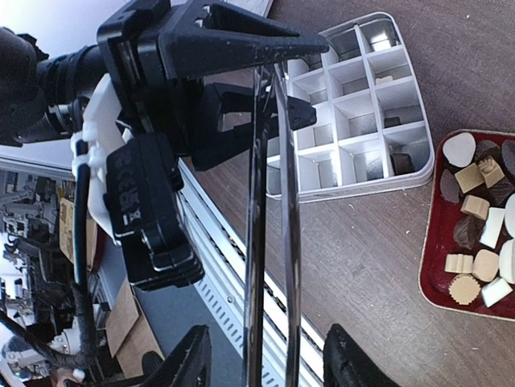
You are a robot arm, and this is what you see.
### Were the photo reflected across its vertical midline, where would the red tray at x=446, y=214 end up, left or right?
Left.

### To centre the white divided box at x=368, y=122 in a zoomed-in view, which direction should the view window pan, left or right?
Right.

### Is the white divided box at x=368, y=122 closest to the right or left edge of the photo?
Right.

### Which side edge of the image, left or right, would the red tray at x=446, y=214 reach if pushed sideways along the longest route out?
Left.

